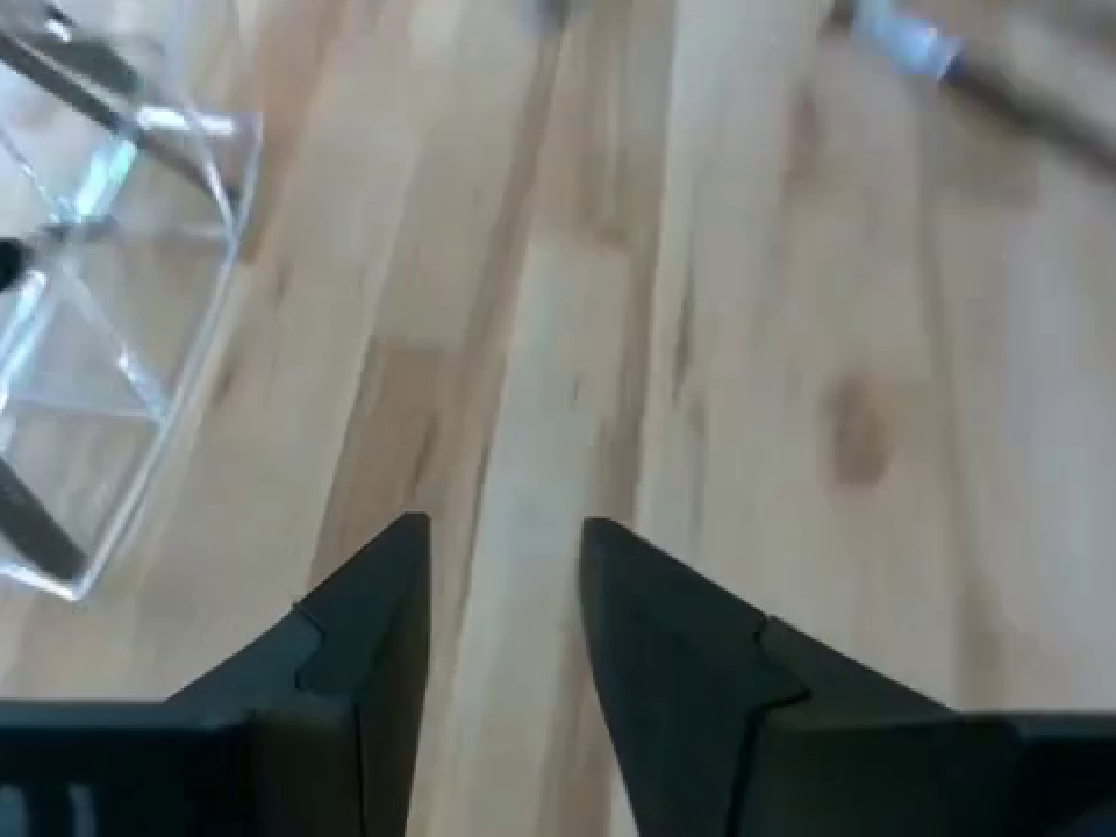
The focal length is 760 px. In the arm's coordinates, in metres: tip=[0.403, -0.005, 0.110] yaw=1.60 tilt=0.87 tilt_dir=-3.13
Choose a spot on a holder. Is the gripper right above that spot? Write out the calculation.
Holder: at (49, 349)
Where the gripper would land: (483, 688)
Error right in the picture ≈ -0.135 m
Error up in the picture ≈ 0.101 m
Picture right, in the arm's axes = (cos(yaw), sin(yaw)) = (cos(1.60), sin(1.60)) = (-0.029, 1.000)
Picture up, in the arm's axes = (-sin(yaw), cos(yaw)) = (-1.000, -0.029)
Move = error right · picture right + error up · picture up = -0.135 · (-0.029, 1.000) + 0.101 · (-1.000, -0.029) = (-0.097, -0.138) m
Goal = tip + move = (0.403, -0.005) + (-0.097, -0.138) = (0.306, -0.143) m
Length of the move = √((-0.097)² + (-0.138)²) = 0.169 m
Lined up (within 0.02 m)? 0.169 ≥ 0.02, so no
